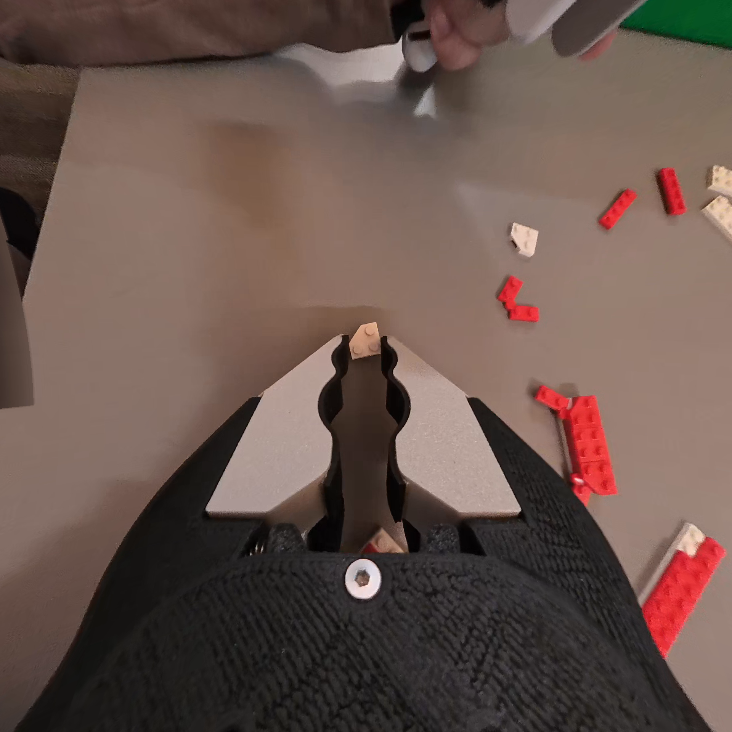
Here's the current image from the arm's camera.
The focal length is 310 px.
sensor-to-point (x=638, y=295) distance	0.18 metres
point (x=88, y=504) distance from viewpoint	0.13 metres
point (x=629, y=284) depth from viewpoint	0.18 metres
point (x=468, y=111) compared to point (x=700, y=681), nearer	point (x=700, y=681)
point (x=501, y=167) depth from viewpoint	0.19 metres
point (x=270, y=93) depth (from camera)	0.19 metres
